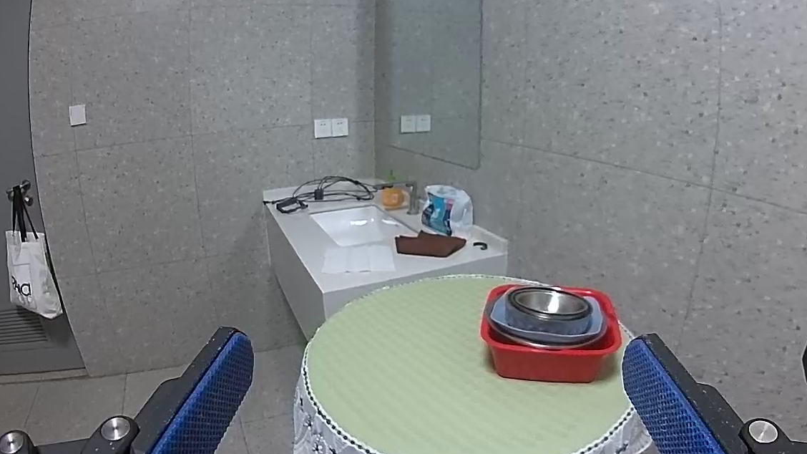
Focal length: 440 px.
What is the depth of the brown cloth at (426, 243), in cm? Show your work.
Actual size ≈ 22.1 cm
Edge pixels: (395, 241), (462, 247)
Size in the image = √((462 - 395)² + (247 - 241)²) = 67 px
Depth = focal length · actual size / size in the image = 440 · 22.1 / 67 = 145.1 cm
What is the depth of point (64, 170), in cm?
149.4
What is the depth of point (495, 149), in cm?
138.3
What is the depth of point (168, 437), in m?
0.07
